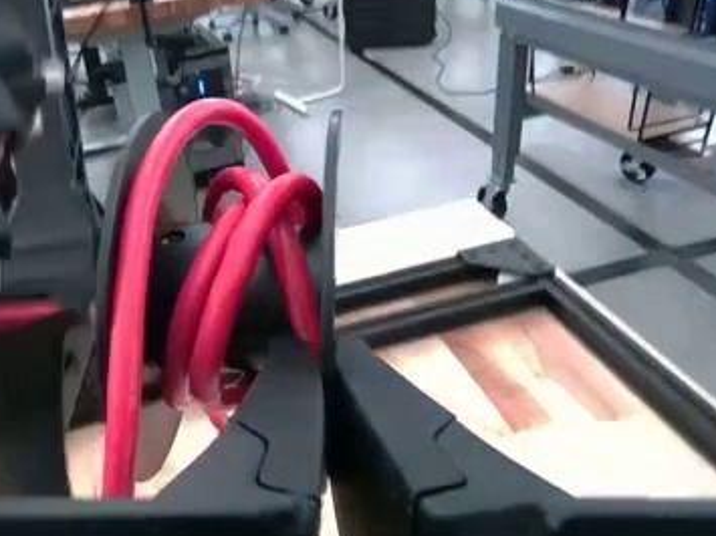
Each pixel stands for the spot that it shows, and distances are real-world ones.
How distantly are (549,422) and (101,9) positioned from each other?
67.12 inches

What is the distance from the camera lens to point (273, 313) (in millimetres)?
111

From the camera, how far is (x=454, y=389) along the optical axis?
0.506 meters

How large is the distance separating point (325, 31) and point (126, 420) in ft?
15.088

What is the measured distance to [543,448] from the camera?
1.508 feet

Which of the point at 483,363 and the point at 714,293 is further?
the point at 714,293

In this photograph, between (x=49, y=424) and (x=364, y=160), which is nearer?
(x=49, y=424)

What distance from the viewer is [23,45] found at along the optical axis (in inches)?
5.16

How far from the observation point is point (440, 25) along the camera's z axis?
4.341m

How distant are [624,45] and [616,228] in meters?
0.798

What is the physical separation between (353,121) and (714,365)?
1882 mm

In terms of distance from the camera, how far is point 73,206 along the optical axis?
44.4cm

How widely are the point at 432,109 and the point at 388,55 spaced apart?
931 mm

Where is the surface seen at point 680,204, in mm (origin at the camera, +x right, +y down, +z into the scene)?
(1034, -208, 2303)

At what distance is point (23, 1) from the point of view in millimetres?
397

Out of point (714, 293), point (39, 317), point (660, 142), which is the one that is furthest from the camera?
point (714, 293)

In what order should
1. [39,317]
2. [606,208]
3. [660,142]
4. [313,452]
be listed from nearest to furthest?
[313,452], [39,317], [660,142], [606,208]

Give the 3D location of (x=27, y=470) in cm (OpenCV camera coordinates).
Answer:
(-7.7, 4.8, 14.2)

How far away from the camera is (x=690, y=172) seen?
1.524m

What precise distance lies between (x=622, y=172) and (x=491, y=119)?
67.0 cm

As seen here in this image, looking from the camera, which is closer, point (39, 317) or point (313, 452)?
point (313, 452)

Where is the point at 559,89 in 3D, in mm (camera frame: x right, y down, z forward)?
(565, -511, 1967)

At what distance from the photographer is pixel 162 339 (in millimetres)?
111
